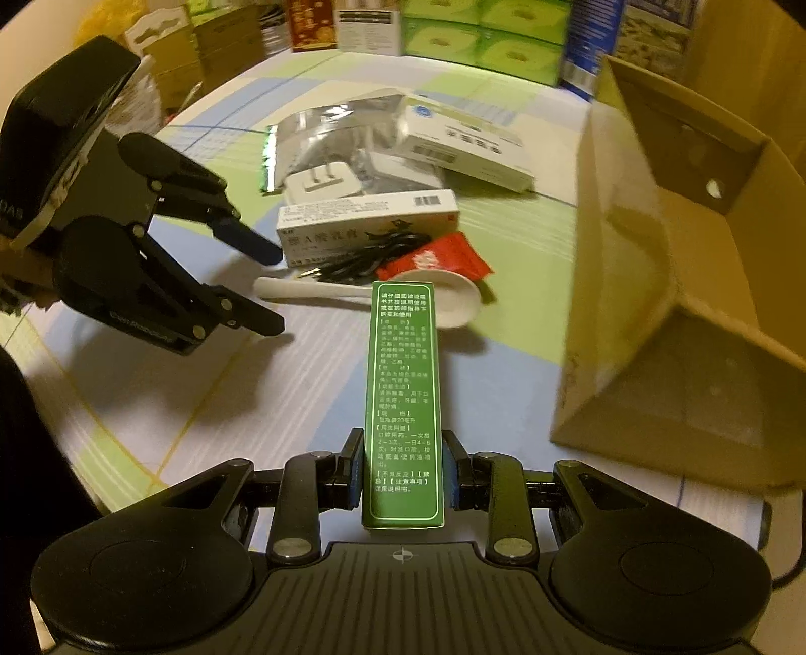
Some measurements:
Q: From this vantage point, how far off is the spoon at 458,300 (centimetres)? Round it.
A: 21 centimetres
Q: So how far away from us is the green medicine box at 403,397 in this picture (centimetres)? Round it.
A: 14 centimetres
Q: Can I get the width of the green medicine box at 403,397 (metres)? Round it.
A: 0.03 metres
